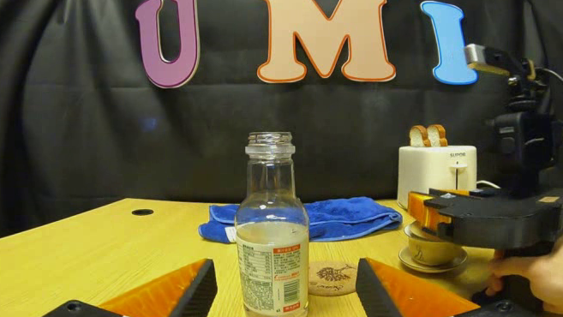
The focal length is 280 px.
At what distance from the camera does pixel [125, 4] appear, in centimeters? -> 63.2 cm
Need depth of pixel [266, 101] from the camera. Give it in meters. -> 0.667 m
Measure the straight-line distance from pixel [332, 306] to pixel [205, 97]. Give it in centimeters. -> 60.4 cm
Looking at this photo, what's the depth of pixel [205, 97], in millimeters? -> 667 mm
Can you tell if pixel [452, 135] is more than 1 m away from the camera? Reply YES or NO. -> NO
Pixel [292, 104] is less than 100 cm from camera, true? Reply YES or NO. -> YES
